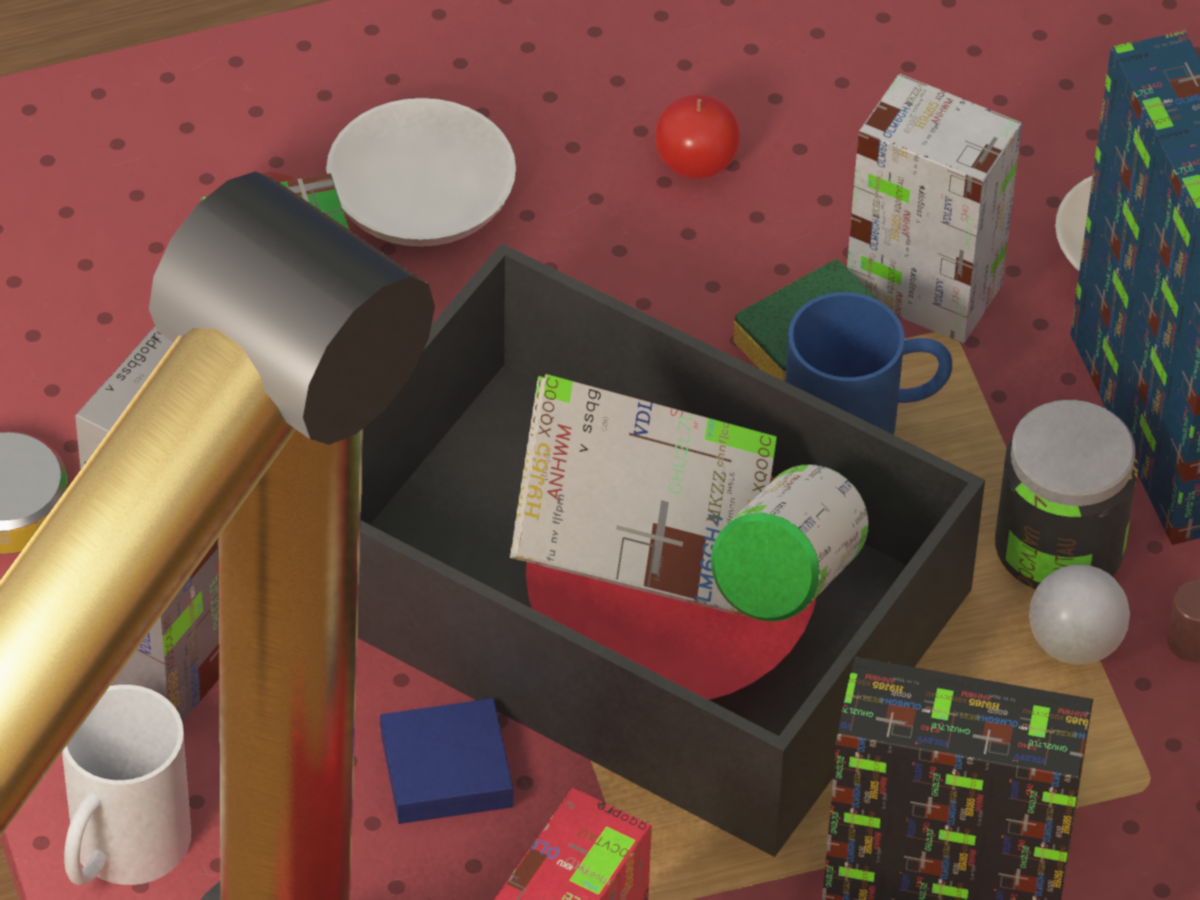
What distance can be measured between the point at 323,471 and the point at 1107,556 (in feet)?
2.818

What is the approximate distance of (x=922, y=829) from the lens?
311.9cm

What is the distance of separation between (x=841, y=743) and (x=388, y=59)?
2.782 ft

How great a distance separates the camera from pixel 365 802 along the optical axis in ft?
10.798

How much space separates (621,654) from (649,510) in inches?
3.91

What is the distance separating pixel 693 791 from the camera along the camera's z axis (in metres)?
3.269

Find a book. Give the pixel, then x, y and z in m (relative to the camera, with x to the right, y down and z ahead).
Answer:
(633, 490), at (0.022, 0.027, 3.296)

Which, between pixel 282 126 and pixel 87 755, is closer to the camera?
pixel 87 755

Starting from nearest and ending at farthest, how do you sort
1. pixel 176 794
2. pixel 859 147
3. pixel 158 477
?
pixel 158 477 < pixel 176 794 < pixel 859 147

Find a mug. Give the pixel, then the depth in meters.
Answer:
[858, 357], 3.499 meters

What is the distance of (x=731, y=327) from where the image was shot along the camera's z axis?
3551 mm

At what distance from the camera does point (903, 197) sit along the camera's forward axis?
3.463 m

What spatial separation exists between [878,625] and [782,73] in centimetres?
60.7

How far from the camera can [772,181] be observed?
363.8cm

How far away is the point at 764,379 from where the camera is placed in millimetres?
3366

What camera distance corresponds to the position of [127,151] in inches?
143.50

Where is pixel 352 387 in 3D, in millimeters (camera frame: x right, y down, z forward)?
(-129, -32, 2610)

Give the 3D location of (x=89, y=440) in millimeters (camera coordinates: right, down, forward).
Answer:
(-316, -6, 3113)
